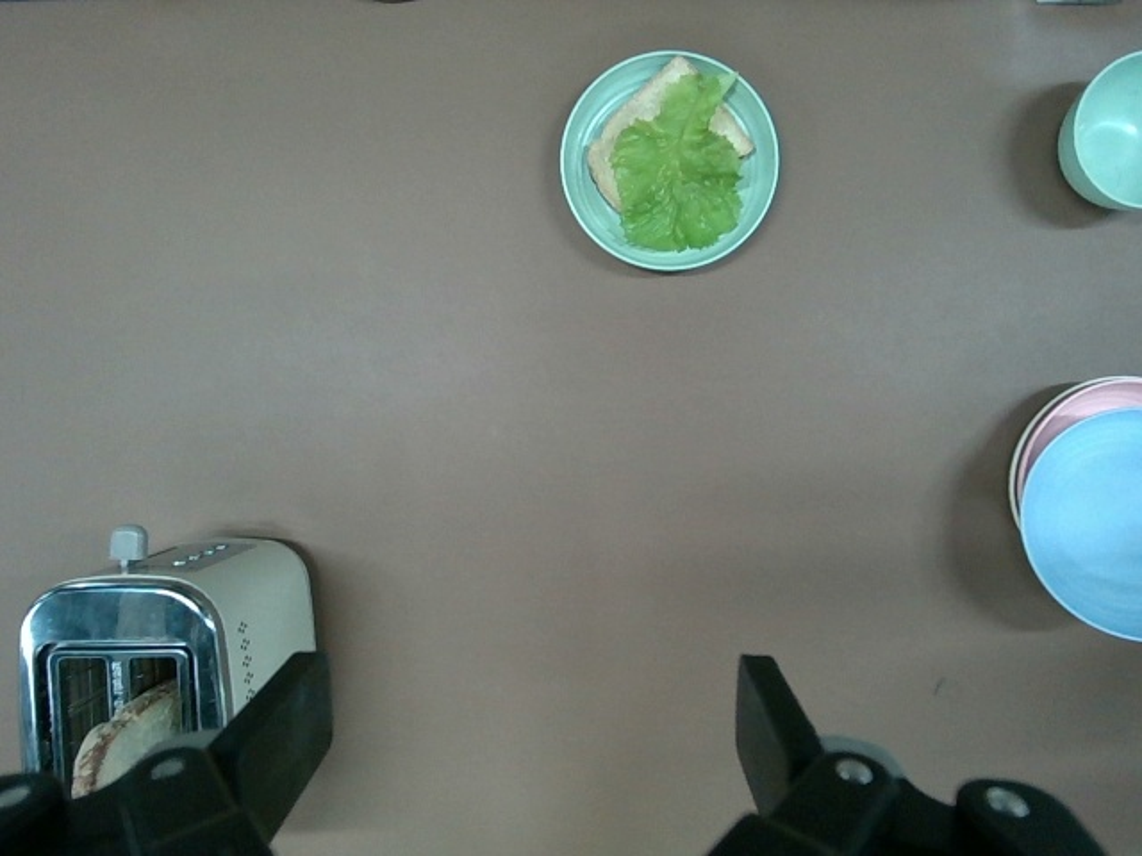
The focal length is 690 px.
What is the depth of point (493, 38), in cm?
65.0
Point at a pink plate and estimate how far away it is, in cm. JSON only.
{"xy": [1103, 393], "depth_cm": 63.5}
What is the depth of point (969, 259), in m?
0.652
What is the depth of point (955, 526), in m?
0.658
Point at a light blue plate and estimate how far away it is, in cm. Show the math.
Position in the image: (1084, 482)
Edge pixels: (1082, 421), (1082, 619)
Size in the image = 619 - 421 = 198 px
Real size ≈ 18.1 cm
Depth = focal length · real size / size in the image = 690 · 18.1 / 198 = 63.1 cm
